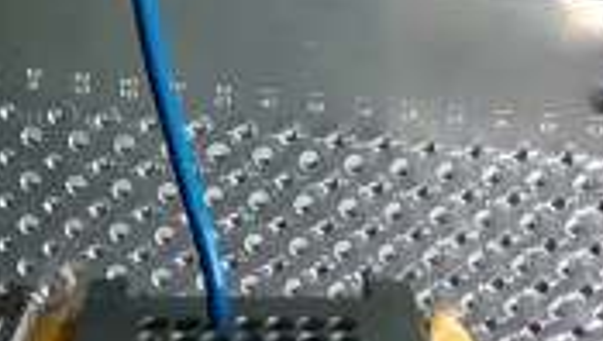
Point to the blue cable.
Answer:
(163, 77)

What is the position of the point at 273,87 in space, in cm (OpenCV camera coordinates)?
(-1.2, -3.5, 44.0)

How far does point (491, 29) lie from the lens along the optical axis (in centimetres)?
44.0

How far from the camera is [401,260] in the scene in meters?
0.465

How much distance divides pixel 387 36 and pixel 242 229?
0.104m

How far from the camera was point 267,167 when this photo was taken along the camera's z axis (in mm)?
449

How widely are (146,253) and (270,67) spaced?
3.94 inches

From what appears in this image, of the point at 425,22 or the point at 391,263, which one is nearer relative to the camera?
the point at 425,22

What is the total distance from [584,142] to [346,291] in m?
0.121

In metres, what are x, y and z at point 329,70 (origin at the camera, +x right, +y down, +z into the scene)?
(0.011, -0.042, 0.440)

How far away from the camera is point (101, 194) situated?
447 millimetres

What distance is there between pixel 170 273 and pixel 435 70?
0.146 m

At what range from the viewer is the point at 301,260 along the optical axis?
462 mm

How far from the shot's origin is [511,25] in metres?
0.440

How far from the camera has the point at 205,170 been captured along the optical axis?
448 millimetres

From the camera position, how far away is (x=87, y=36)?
0.428 m
